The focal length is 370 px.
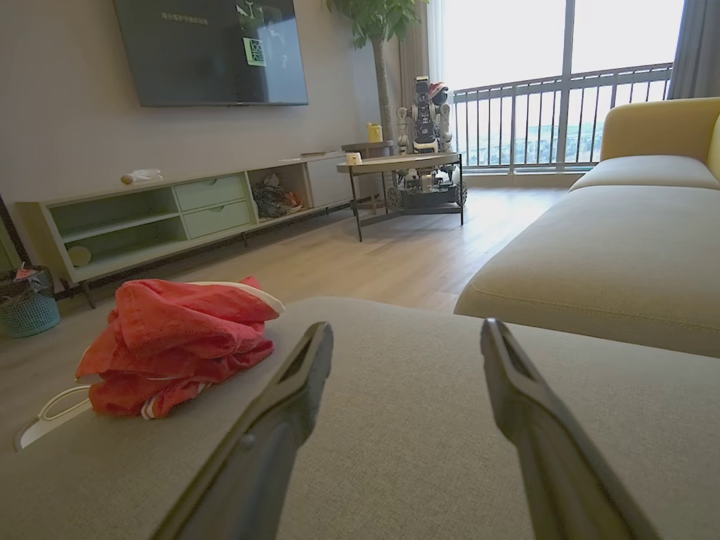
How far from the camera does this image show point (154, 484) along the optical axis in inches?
11.84

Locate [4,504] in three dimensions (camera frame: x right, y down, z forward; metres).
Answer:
(-0.313, 0.205, 0.324)

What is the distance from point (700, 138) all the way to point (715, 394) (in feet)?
8.55

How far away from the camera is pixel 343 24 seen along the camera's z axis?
3.33 m

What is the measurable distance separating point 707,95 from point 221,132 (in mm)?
3564

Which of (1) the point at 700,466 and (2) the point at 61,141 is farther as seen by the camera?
(2) the point at 61,141

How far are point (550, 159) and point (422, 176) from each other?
1.50 m

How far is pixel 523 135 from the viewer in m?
3.73

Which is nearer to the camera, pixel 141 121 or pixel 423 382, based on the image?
pixel 423 382

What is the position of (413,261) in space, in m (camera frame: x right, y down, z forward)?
(0.280, -0.044, 1.919)

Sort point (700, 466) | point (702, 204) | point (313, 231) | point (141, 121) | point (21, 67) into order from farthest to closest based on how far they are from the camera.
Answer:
point (313, 231) > point (141, 121) > point (21, 67) > point (702, 204) > point (700, 466)

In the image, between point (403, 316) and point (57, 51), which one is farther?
point (57, 51)

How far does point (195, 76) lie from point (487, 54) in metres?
2.83

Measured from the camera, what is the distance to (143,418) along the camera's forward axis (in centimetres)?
38.5

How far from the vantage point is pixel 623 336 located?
50.9cm

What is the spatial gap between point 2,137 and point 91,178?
0.37 meters

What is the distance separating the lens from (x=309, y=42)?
10.088ft

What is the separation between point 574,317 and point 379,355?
0.35 metres

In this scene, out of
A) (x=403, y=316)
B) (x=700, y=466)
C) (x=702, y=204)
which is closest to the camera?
(x=700, y=466)

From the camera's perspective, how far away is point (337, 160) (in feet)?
9.74

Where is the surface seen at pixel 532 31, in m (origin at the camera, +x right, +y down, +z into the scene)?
(1.618, -2.237, 3.441)

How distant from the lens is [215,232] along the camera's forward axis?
2.29 metres

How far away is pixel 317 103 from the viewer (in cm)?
321.2
